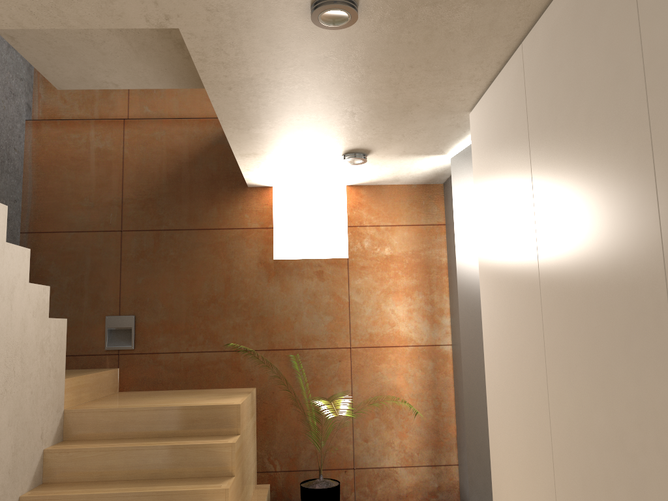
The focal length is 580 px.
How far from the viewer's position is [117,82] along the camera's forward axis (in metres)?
3.39

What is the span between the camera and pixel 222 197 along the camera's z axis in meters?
4.69

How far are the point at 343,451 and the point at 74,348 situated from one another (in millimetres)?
2228

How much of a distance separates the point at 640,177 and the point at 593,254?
338 mm

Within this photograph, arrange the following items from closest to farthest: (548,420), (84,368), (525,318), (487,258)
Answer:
(548,420)
(525,318)
(487,258)
(84,368)

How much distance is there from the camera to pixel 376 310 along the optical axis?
461 cm

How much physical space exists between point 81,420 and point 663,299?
126 inches

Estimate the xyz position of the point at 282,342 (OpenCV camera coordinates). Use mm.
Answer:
(-403, 721, 4551)

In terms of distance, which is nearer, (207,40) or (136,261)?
(207,40)

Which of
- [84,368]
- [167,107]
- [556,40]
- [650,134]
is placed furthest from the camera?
[167,107]

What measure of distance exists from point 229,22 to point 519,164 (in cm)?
131

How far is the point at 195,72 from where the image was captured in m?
3.29

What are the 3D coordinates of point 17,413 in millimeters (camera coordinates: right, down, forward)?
(-1595, 825, 2920)

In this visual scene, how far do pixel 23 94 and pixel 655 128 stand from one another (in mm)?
4720

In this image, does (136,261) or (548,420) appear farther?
(136,261)

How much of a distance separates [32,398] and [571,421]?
2658 millimetres

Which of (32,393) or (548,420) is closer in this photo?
(548,420)

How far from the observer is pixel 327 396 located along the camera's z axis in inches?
177

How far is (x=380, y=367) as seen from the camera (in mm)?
4553

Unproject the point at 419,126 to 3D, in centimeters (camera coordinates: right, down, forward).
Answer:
(51, -73, 341)

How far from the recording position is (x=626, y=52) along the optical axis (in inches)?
63.5

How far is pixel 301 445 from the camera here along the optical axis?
445 centimetres

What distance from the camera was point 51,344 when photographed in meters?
3.32
